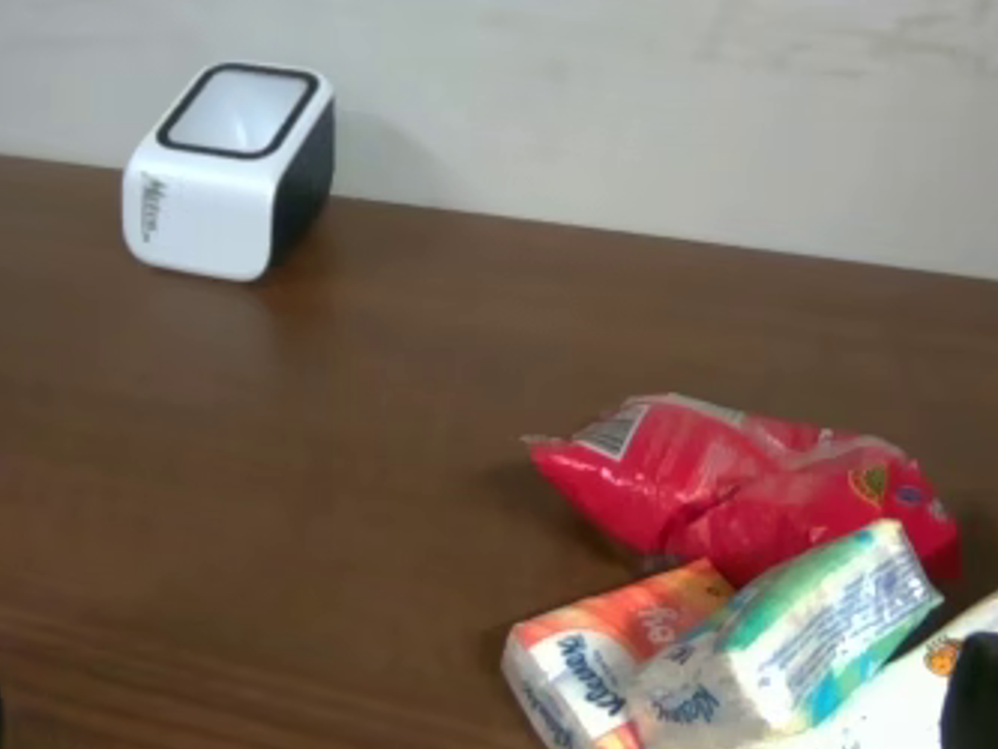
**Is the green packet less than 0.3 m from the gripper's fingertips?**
Yes

